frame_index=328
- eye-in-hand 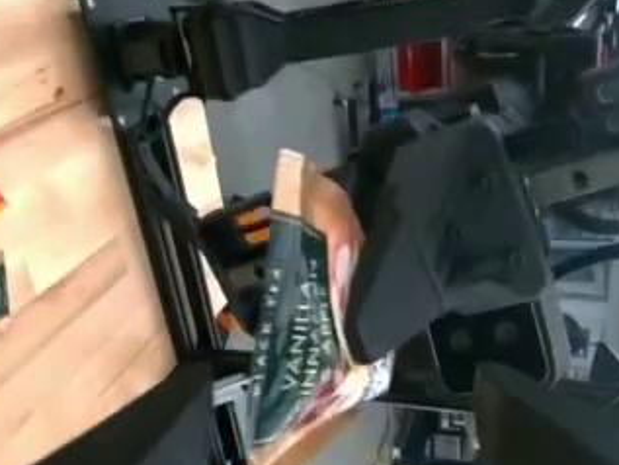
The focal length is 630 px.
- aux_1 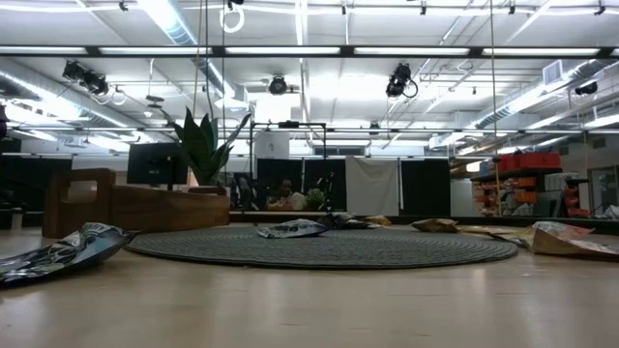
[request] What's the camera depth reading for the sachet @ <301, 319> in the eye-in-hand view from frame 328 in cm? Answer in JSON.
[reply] {"value_cm": 13.3}
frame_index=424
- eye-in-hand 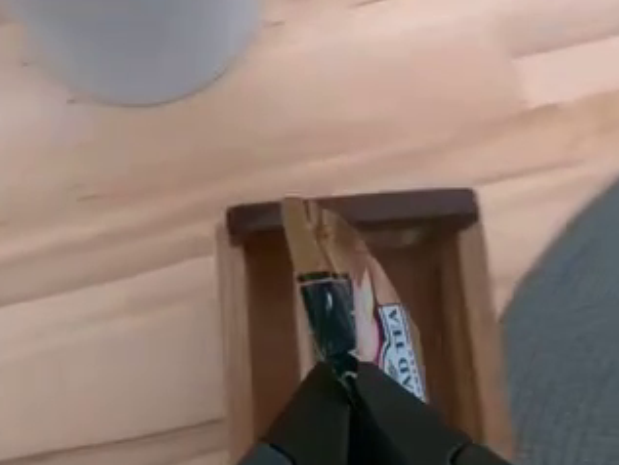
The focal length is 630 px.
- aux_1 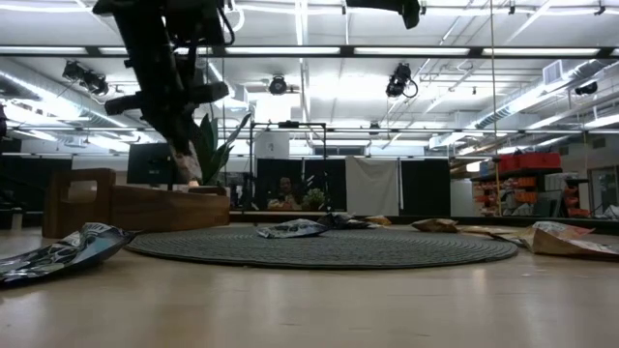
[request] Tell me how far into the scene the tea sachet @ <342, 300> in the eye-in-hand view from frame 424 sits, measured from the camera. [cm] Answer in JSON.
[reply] {"value_cm": 10.7}
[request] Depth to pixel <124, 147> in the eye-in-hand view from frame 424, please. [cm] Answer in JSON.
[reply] {"value_cm": 24.4}
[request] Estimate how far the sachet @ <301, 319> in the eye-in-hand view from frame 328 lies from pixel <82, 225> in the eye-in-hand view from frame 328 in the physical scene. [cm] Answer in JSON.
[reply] {"value_cm": 51.5}
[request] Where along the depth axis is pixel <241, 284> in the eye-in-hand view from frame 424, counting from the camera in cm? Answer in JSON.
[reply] {"value_cm": 18.1}
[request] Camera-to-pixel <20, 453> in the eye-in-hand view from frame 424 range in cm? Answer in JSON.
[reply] {"value_cm": 21.0}
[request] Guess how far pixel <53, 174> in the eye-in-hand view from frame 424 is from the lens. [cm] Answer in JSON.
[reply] {"value_cm": 23.9}
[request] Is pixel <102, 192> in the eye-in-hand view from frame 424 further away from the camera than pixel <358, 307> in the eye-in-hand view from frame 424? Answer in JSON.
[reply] {"value": true}
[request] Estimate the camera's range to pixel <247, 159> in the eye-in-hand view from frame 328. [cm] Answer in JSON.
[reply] {"value_cm": 298.4}
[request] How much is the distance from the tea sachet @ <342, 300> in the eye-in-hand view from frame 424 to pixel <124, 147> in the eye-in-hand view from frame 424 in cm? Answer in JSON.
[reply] {"value_cm": 16.3}
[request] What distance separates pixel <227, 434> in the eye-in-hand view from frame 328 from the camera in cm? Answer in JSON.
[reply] {"value_cm": 83.0}
